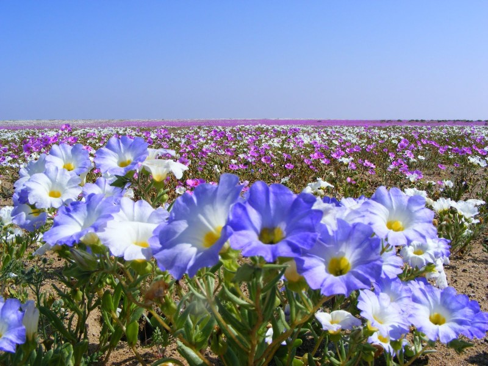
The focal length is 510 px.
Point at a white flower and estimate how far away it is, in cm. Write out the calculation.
Position in the image: (132, 229)
Endpoints: (112, 254), (150, 206)
Apparent size = sqrt((150 - 112)**2 + (254 - 206)**2) = 61 px
Real size ~ 2.9 cm
Depth = focal length * real size / apparent size = 510 * 2.9 / 61 = 24.2 cm
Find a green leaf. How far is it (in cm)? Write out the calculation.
Position in the image: (57, 323)
Endpoints: (40, 306), (75, 342)
Apparent size = sqrt((75 - 40)**2 + (342 - 306)**2) = 50 px
Real size ~ 3.1 cm
Depth = focal length * real size / apparent size = 510 * 3.1 / 50 = 31.6 cm
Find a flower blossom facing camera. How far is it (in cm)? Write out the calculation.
Position in the image: (196, 227)
Endpoints: (166, 269), (235, 175)
Apparent size = sqrt((235 - 166)**2 + (269 - 175)**2) = 117 px
Real size ~ 4.6 cm
Depth = focal length * real size / apparent size = 510 * 4.6 / 117 = 20.1 cm
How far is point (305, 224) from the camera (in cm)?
19.3
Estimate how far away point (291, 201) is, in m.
0.200
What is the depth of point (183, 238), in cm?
20.2
